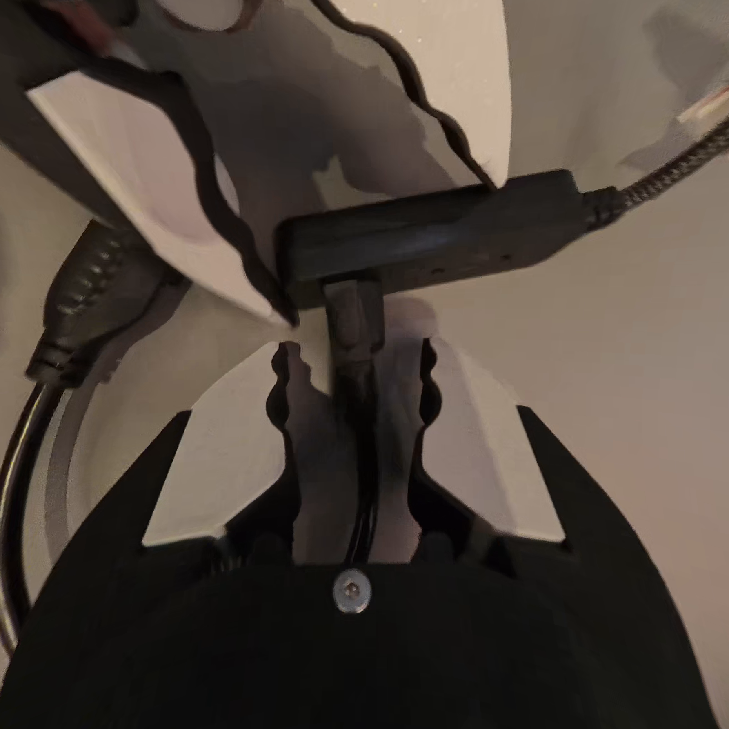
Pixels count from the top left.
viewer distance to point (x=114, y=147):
79 mm.
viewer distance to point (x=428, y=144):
163 mm.
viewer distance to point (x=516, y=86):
169 mm.
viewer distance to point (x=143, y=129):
78 mm.
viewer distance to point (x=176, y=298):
147 mm.
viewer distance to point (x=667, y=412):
152 mm.
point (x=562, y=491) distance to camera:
71 mm.
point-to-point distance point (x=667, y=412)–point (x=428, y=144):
168 mm.
